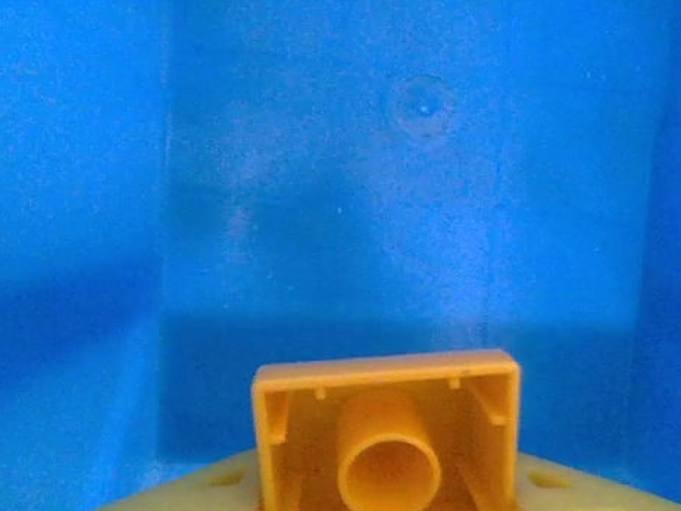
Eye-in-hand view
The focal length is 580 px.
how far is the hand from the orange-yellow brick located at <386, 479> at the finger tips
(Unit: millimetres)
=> Around 17 millimetres
